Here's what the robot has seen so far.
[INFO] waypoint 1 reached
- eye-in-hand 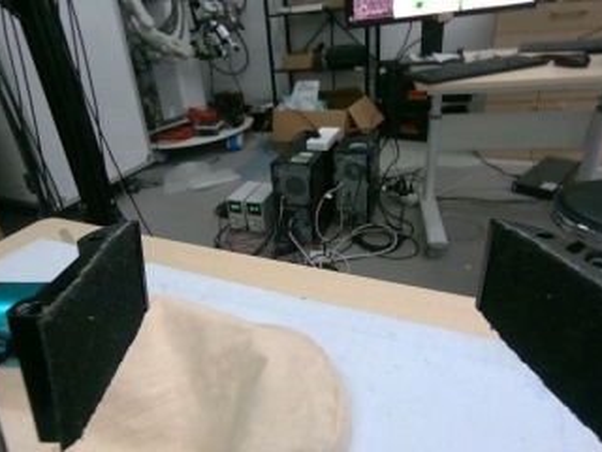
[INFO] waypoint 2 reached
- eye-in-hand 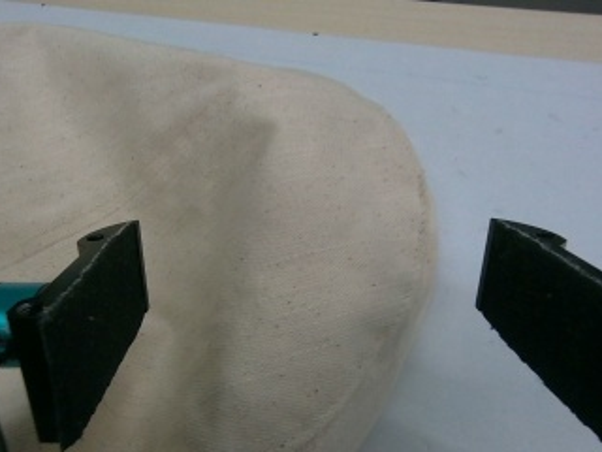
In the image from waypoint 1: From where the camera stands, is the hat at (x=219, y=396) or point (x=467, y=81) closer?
The hat at (x=219, y=396).
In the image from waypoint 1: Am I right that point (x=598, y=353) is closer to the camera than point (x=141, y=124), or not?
Yes.
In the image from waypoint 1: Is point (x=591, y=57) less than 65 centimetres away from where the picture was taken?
No.
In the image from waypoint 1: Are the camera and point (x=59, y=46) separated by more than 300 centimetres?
No.
